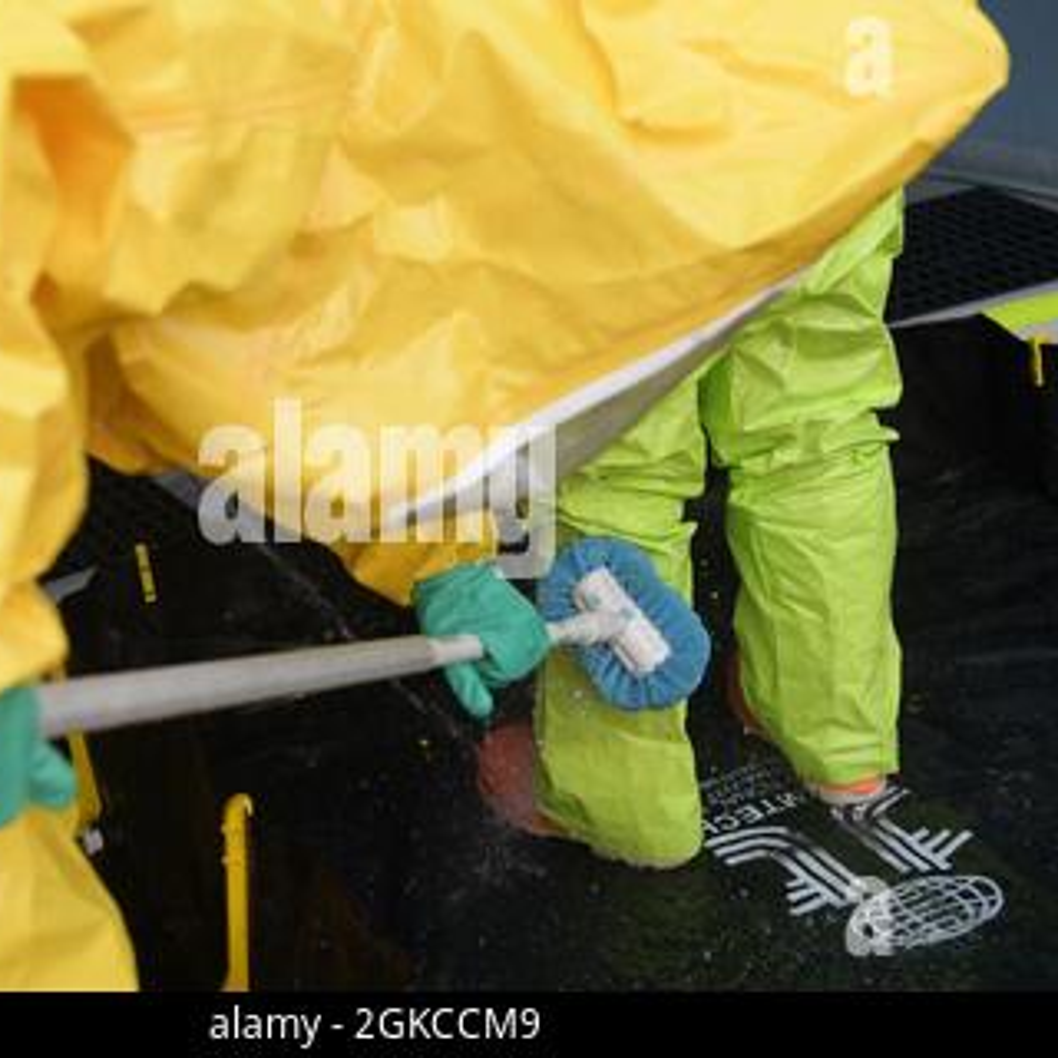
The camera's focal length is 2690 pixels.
**Tell me if the green hazmat suit seen at [775, 550] is beyond 1 metre from the camera. Return a boolean.**
true

**What's the depth of the blue scrub brush seen at [643, 629] in this frame (m)?**
2.65 metres

**the depth at the long-handled brush seen at [576, 606] (m)?**
2.70 metres

**What depth does the camera see the surface at [256, 170] at (m)?**
2.02 metres

**Could you check which is nearer to the camera, the surface at [798, 97] or the surface at [289, 857]?**
the surface at [798, 97]

